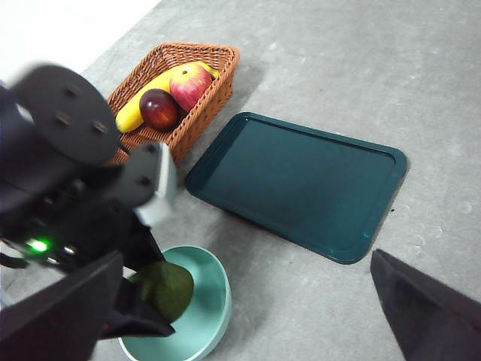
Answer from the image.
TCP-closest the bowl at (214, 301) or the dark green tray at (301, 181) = bowl
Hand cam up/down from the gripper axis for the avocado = down
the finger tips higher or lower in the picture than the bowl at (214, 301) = higher
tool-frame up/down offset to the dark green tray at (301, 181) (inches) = 3.5 down
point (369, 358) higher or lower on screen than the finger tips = lower
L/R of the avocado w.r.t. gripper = left
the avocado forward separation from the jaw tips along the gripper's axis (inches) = 4.5
